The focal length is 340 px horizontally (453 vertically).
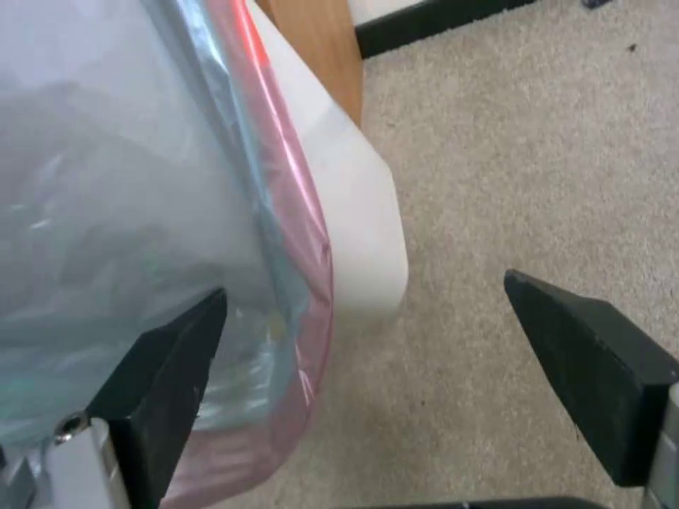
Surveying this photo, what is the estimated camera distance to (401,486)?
0.365 meters

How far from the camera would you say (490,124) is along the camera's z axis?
21.55 inches

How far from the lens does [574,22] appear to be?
0.578 metres

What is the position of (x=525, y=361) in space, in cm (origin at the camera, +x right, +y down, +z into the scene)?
(20.6, 8.9, 38.1)

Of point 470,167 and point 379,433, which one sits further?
point 470,167

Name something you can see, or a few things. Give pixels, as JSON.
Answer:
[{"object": "pink band", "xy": [297, 213]}]

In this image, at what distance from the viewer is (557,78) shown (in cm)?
54.3

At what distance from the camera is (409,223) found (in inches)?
20.30

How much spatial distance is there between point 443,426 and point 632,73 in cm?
48.6

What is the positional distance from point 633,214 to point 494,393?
9.77 inches

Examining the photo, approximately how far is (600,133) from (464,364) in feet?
1.065

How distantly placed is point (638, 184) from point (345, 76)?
0.421 meters

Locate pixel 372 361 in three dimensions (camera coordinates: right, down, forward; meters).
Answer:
(0.041, 0.102, 0.437)

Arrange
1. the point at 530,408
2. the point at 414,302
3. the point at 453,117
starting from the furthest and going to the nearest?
the point at 453,117, the point at 414,302, the point at 530,408

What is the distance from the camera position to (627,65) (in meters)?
0.513

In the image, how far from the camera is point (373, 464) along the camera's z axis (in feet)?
1.257

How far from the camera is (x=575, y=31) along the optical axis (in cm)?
57.1

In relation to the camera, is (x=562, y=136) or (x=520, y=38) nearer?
(x=562, y=136)
